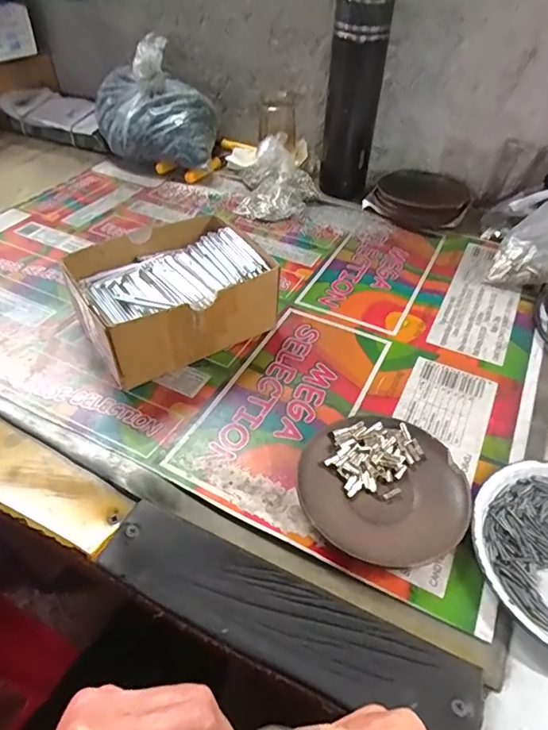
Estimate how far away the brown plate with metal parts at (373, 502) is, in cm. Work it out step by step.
Edge pixels: (297, 493), (471, 493)
Physical size ≈ 12.2 cm
Size in pixels = 471 - 297 = 174 px
Focal length ≈ 480 px
Depth = focal length * physical size / size in pixels = 480 * 12.2 / 174 = 33.7 cm
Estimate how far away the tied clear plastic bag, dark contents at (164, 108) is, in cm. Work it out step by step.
Edge pixels: (152, 32), (152, 163)
Physical size ≈ 18.6 cm
Size in pixels = 163 - 32 = 131 px
Depth = focal length * physical size / size in pixels = 480 * 18.6 / 131 = 68.2 cm
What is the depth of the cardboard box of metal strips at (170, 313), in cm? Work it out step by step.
Edge pixels: (87, 336), (273, 260)
Physical size ≈ 18.2 cm
Size in pixels = sqrt((273 - 87)^2 + (336 - 260)^2) = 201 px
Depth = focal length * physical size / size in pixels = 480 * 18.2 / 201 = 43.5 cm
